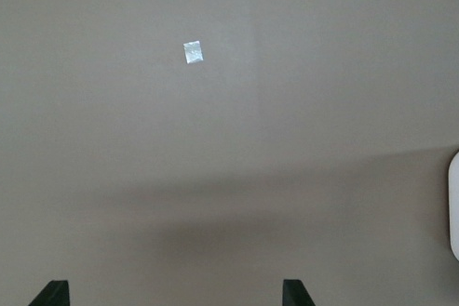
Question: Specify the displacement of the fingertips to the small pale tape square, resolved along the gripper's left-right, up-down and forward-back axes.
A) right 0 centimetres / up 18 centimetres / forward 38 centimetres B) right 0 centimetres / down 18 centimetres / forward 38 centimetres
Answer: A)

